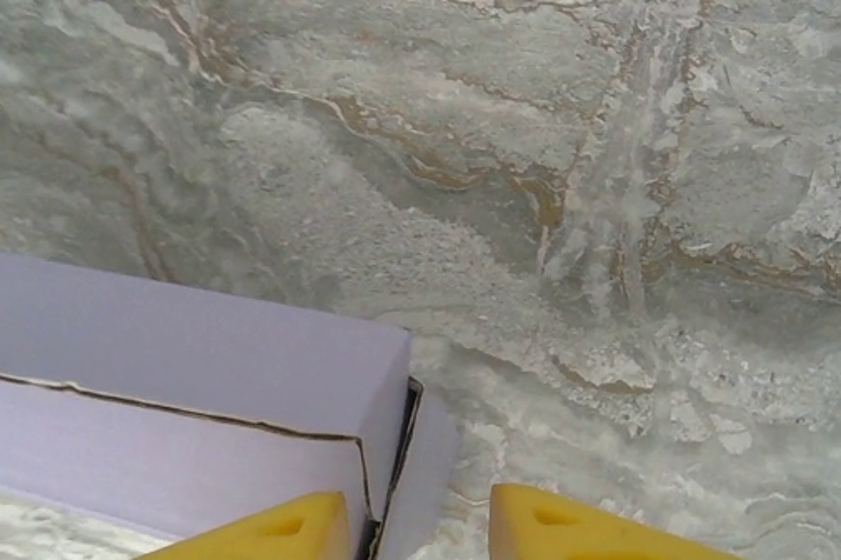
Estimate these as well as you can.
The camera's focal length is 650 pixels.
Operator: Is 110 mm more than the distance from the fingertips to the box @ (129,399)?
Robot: Yes.
